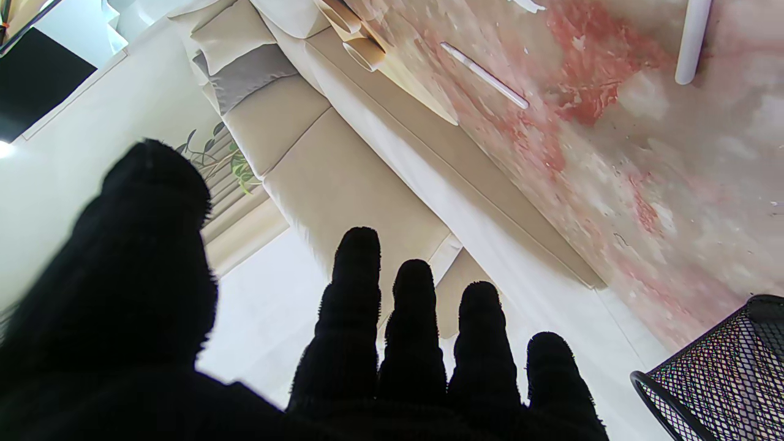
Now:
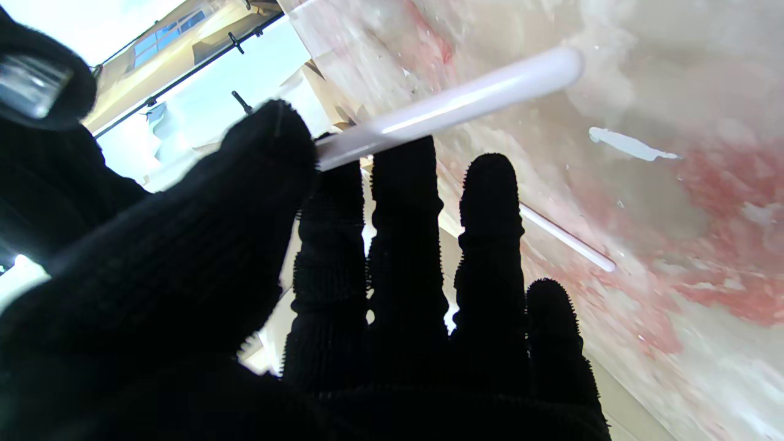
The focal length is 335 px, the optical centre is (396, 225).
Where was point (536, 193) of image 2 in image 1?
[482, 51]
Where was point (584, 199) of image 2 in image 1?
[508, 50]
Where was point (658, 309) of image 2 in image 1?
[551, 133]
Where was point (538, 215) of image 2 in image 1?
[485, 71]
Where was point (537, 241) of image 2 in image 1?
[487, 97]
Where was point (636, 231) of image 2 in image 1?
[535, 71]
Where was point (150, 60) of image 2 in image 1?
out of view
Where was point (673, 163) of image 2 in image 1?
[544, 13]
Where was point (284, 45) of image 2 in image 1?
out of view
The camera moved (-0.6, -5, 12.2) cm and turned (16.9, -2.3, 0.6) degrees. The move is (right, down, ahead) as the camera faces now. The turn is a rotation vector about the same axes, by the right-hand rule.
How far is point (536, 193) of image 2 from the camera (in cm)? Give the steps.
In image 1: (482, 51)
Lens distortion: small
Corrected for the turn = (482, 51) rotated by (-16.9, 2.3, -0.6) degrees = (486, 161)
Shift in x = 486 - 536 = -50 px
Pixels from centre = 486 - 396 = 90 px
Depth = (focal length * move right - pixels from centre * move ahead) / shift = (335 * (-0.6) - 90 * 12.2) / (-50) = (-201 - 1098) / (-50) = -1299 / (-50) = 26.0 cm
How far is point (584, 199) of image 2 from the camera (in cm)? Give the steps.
In image 1: (508, 50)
Lens distortion: small
Corrected for the turn = (508, 50) rotated by (-16.9, 2.3, -0.6) degrees = (510, 159)
Shift in x = 510 - 584 = -74 px
Pixels from centre = 510 - 396 = 114 px
Depth = (focal length * move right - pixels from centre * move ahead) / shift = (335 * (-0.6) - 114 * 12.2) / (-74) = (-201 - 1390.8) / (-74) = -1591.8 / (-74) = 21.5 cm
